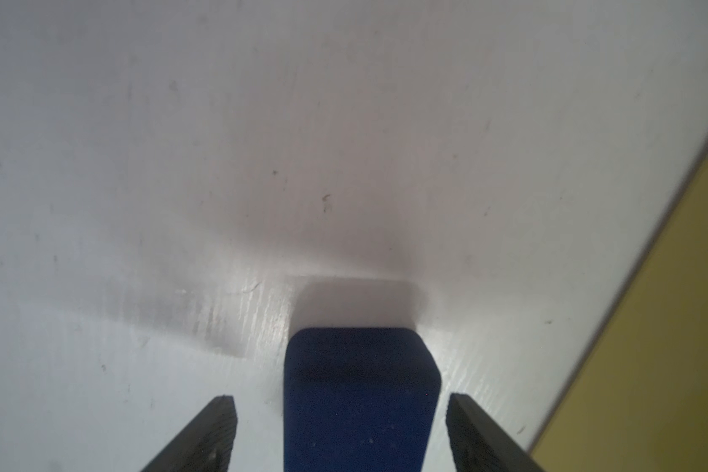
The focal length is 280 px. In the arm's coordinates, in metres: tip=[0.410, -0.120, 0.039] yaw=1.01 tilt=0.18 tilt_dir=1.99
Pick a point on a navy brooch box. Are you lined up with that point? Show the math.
Navy brooch box: pixel (358, 392)
Where the gripper would land: (328, 403)
Gap right in the image ≈ 0.008 m
Gap up in the image ≈ 0.011 m
Image right, in the arm's axes = (cos(yaw), sin(yaw)) = (cos(1.01), sin(1.01)) = (0.532, 0.847)
Image up, in the arm's axes = (-sin(yaw), cos(yaw)) = (-0.847, 0.532)
Move = gap right · image right + gap up · image up = 0.008 · (0.532, 0.847) + 0.011 · (-0.847, 0.532) = (-0.005, 0.013) m
New position = tip + move = (0.410, -0.120) + (-0.005, 0.013) = (0.405, -0.107) m
Distance to move = √((-0.005)² + 0.013²) = 0.014 m
Lined up (within 0.02 m)? 0.014 < 0.02, so yes
